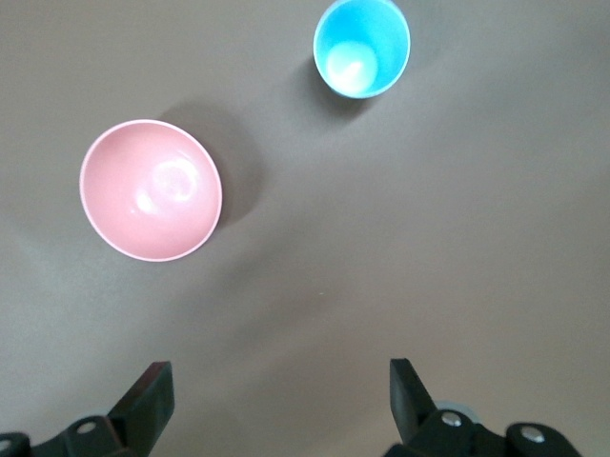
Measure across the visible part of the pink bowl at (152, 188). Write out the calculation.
True size: about 13.6 cm
Opposite edges: (151, 120), (151, 261)
Size in pixels = 261 - 120 = 141 px
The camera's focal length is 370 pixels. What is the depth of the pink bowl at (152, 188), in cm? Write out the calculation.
Depth = focal length * true size / size in pixels = 370 * 13.6 / 141 = 35.7 cm
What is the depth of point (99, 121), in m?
0.381
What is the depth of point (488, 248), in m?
0.405
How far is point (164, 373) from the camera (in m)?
0.141
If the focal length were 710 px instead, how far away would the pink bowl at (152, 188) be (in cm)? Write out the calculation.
Depth = focal length * true size / size in pixels = 710 * 13.6 / 141 = 68.5 cm
